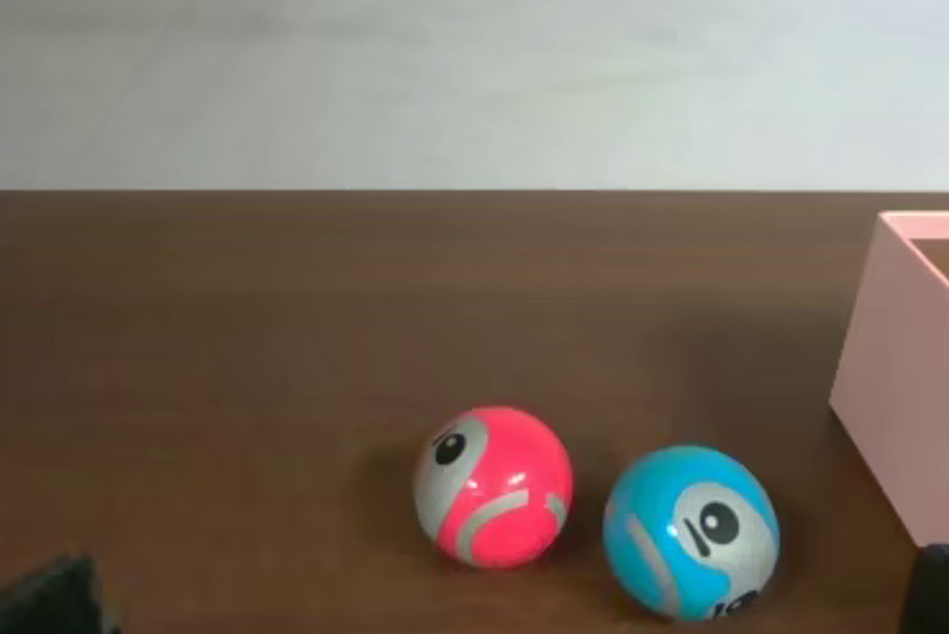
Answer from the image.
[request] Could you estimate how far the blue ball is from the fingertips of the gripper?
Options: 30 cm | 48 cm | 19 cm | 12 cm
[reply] 19 cm
